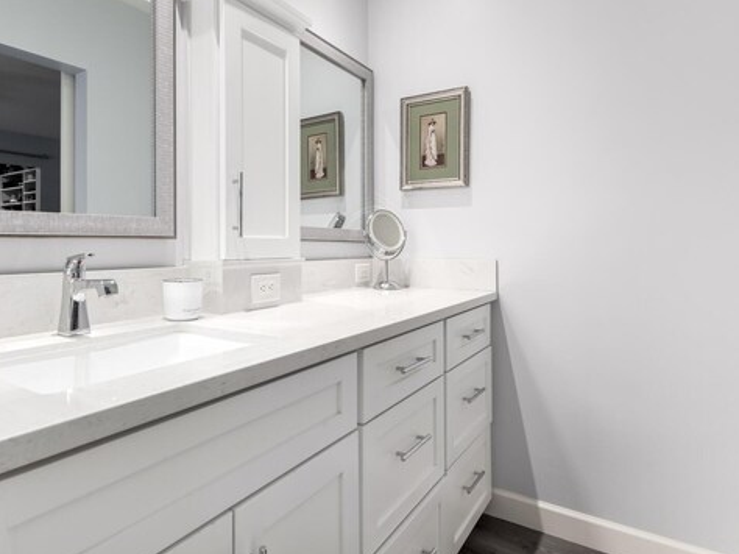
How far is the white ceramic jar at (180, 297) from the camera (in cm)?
119.6
